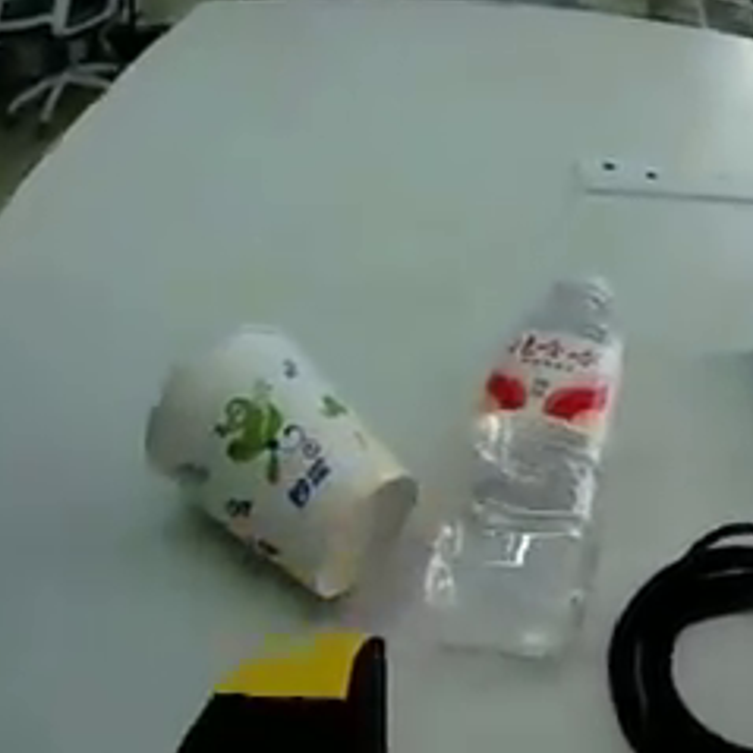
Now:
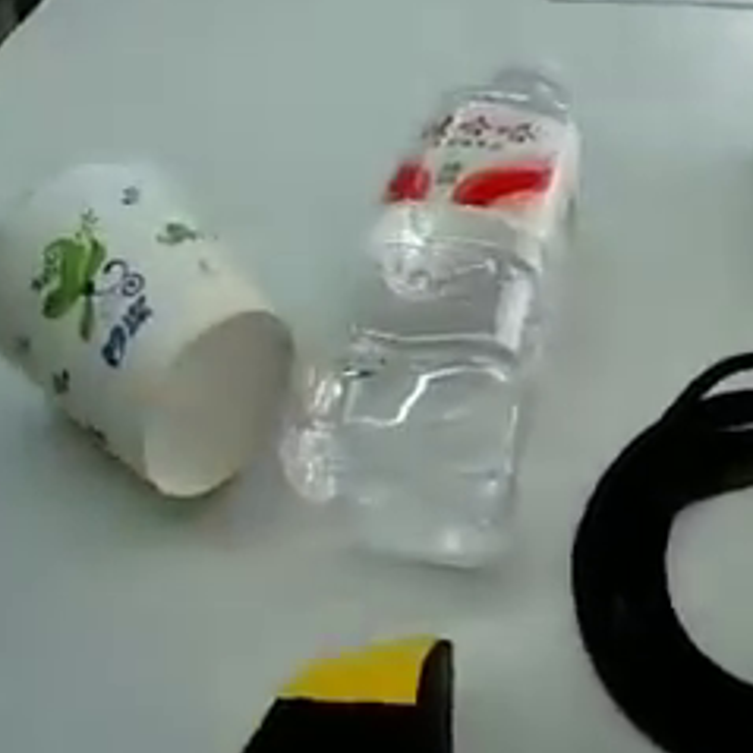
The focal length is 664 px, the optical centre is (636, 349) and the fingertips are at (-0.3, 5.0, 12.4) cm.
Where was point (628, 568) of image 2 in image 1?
[650, 664]
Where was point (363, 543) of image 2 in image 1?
[456, 637]
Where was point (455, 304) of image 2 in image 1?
[548, 488]
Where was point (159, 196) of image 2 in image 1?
[310, 371]
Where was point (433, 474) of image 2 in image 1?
[524, 596]
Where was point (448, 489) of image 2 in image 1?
[534, 607]
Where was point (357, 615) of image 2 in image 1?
[455, 687]
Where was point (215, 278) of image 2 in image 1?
[367, 447]
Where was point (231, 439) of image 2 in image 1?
[363, 559]
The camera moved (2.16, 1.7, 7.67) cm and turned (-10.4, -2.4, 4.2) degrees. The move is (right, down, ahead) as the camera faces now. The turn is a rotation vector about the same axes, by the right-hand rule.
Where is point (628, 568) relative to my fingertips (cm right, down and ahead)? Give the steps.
Match in image 1: (650, 664)
Lens distortion: significant, but it mostly cancels in the depth
Corrected for the turn = (650, 664) rotated by (10.4, 2.4, -4.2) degrees = (693, 525)
Shift in x = 693 - 628 = 65 px
Pixels from centre = 693 - 636 = 57 px
Depth = (focal length · move right - pixels from centre · move ahead) / shift = (664 · 2.16 - 57 · 7.67) / 65 = (1434.24 - 437.19) / 65 = 997.05 / 65 = 15.3 cm
Right of the camera ≈ -0.2 cm
Down from the camera ≈ 5.2 cm
Offset = (right, down, depth) - fingertips = (-0.2, 5.2, 15.3) - (-0.3, 5.0, 12.4) = (0.1, 0.2, 2.9) cm
Between the fingers? no
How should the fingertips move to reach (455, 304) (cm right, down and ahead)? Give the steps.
Match in image 1: (548, 488)
Lens distortion: small
Corrected for the turn = (548, 488) rotated by (10.4, 2.4, -4.2) degrees = (584, 370)
Shift in x = 584 - 455 = 129 px
Pixels from centre = 584 - 636 = -52 px
Depth = (focal length · move right - pixels from centre · move ahead) / shift = (664 · 2.16 - (-52) · 7.67) / 129 = (1434.24 - (-398.84)) / 129 = 1833.08 / 129 = 14.2 cm
Right of the camera = (x - centre x) · depth / focal length = (455 - 636) · 14.2 / 664 = -3.9 cm
Down from the camera = (y - centre y) · depth / focal length = (304 - 349) · 14.2 / 664 = -1.0 cm
Offset = (right, down, depth) - fingertips = (-3.9, -1.0, 14.2) - (-0.3, 5.0, 12.4) = (-3.6, -6.0, 1.8) cm
Between the fingers? no
